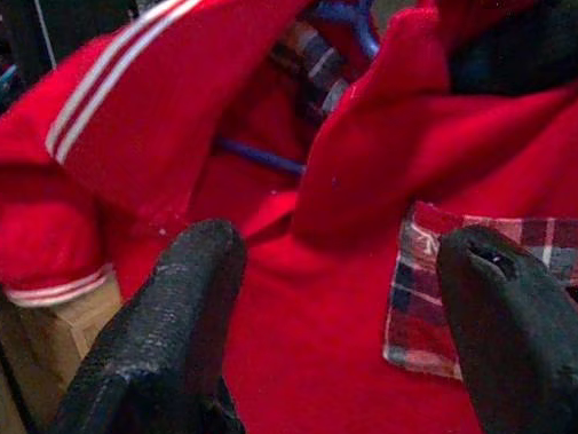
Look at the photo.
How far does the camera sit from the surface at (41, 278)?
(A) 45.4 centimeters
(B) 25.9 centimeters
(B)
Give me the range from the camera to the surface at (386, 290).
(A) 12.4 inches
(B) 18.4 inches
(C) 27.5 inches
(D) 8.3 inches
(D)
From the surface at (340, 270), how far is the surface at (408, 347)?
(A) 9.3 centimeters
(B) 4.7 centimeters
(B)
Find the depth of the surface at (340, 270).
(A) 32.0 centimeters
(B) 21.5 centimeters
(B)
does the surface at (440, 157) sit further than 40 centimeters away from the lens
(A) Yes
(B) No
(B)
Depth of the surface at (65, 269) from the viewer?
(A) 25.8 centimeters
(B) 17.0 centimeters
(A)
